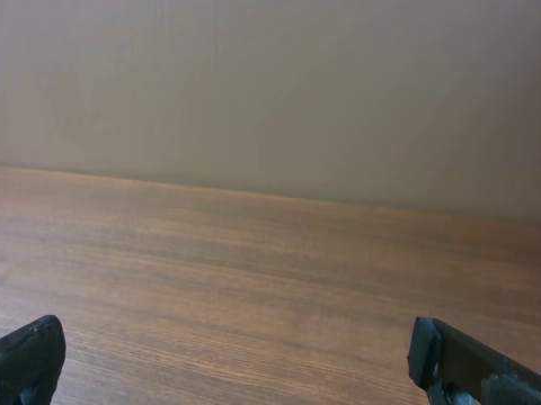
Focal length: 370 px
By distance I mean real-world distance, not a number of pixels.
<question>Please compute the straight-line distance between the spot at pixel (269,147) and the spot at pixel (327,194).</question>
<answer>12.9cm</answer>
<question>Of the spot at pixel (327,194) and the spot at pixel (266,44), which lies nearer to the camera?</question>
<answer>the spot at pixel (266,44)</answer>
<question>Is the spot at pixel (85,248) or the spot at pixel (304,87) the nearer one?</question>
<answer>the spot at pixel (85,248)</answer>
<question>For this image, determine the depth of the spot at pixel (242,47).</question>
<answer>56.7cm</answer>
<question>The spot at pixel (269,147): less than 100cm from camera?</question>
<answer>yes</answer>
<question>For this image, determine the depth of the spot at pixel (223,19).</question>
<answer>55.3cm</answer>
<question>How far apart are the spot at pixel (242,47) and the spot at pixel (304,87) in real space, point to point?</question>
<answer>11.5cm</answer>
